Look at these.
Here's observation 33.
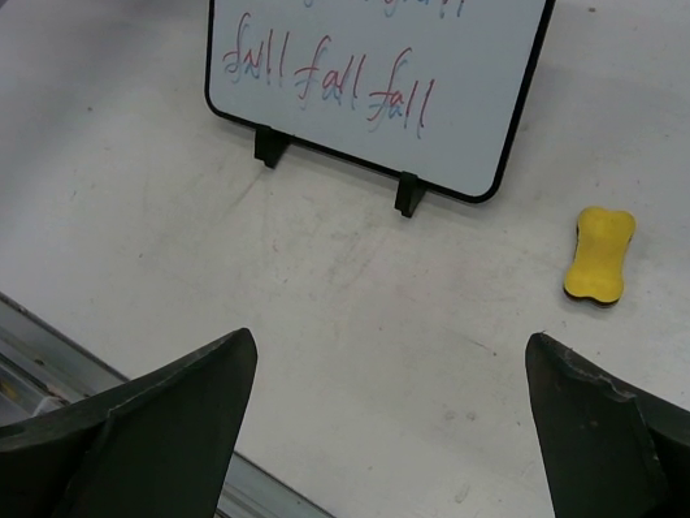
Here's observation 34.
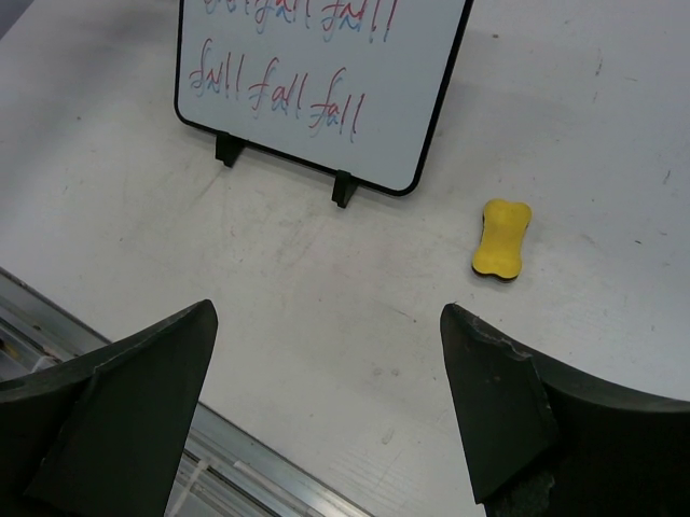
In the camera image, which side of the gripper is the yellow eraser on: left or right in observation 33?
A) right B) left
A)
